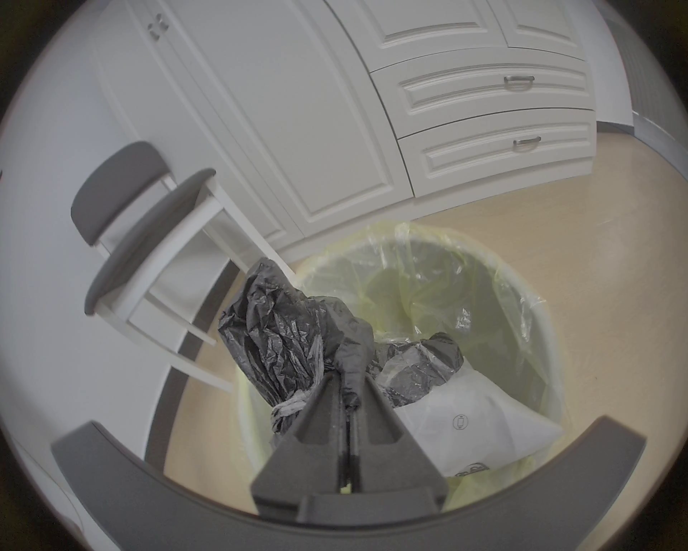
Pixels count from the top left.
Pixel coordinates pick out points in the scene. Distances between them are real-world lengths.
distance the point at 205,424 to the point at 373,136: 97.9 centimeters
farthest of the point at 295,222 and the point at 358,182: The point at 295,222
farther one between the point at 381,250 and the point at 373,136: The point at 373,136
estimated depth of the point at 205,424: 39.9 centimeters
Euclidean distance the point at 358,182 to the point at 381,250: 41.3 centimeters
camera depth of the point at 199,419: 42.0 centimeters
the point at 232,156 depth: 45.6 centimeters
